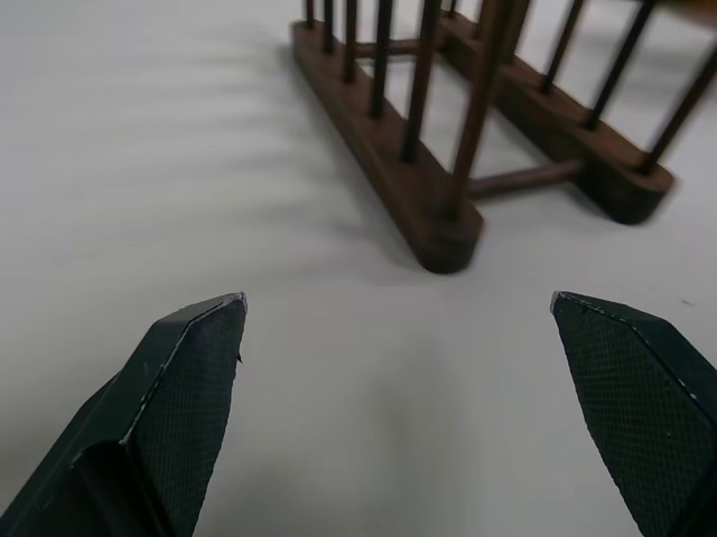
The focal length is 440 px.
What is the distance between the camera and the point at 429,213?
0.159 meters

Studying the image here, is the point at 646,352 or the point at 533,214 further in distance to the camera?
the point at 533,214

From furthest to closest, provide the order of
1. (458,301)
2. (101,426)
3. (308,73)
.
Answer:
(308,73) → (458,301) → (101,426)

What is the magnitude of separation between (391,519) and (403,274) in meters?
0.080

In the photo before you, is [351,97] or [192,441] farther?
[351,97]

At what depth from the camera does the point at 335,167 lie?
201 mm

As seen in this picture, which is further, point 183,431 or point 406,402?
point 406,402

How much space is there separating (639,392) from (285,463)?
0.243 ft

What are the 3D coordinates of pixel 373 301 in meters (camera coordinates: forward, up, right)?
(0.147, -0.011, 0.005)

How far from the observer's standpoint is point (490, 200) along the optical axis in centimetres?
19.2

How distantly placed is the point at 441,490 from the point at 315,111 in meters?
0.193

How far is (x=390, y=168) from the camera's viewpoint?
17.8cm

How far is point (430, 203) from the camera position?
0.163 metres

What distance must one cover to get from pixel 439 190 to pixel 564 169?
0.227ft

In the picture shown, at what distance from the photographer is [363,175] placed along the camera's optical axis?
0.198 meters

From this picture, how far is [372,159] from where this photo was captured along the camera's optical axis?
0.188 metres

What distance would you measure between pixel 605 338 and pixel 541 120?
170 mm

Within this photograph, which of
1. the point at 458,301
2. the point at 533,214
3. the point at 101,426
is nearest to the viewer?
the point at 101,426

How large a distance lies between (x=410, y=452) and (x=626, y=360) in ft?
0.192

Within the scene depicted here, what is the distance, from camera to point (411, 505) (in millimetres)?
105

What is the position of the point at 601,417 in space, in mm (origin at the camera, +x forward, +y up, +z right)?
(84, -29, 47)

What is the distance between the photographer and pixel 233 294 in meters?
0.097

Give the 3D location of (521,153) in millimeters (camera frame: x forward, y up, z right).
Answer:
(221, 57, 82)
